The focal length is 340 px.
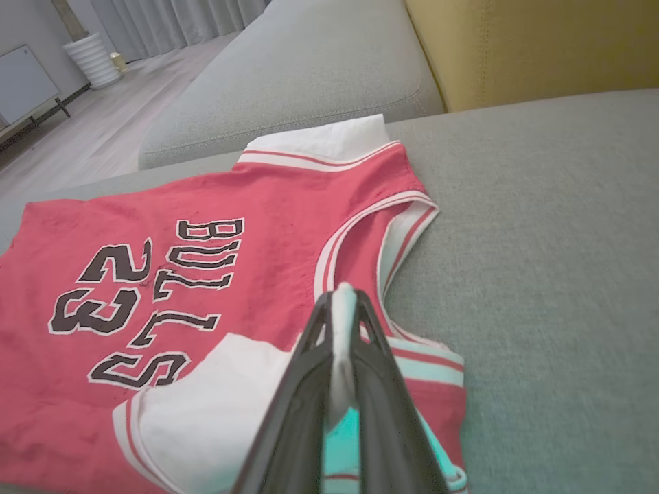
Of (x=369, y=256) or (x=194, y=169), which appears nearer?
(x=369, y=256)

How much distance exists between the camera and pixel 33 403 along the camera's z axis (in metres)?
0.191

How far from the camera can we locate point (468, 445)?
0.137 meters

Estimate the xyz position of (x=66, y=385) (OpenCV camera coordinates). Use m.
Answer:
(-0.163, 0.086, 0.203)

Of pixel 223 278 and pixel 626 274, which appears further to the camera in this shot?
pixel 223 278

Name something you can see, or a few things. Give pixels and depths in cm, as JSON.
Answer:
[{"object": "yellow cushion", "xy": [551, 40], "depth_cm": 40.2}]

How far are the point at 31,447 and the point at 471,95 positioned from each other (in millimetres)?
577

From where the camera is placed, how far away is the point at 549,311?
0.170m

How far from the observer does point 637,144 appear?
25.5 cm

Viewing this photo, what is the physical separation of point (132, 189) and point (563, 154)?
45.3 centimetres

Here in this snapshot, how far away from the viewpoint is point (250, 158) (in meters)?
0.318

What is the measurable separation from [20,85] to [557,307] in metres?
3.063

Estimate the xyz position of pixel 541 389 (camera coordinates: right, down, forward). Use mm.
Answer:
(96, 65, 145)

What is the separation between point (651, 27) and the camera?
378 millimetres

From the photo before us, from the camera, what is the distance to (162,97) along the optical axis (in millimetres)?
2268

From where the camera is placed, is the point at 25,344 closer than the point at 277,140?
Yes

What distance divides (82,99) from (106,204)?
3.329 metres

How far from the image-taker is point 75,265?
29.6cm
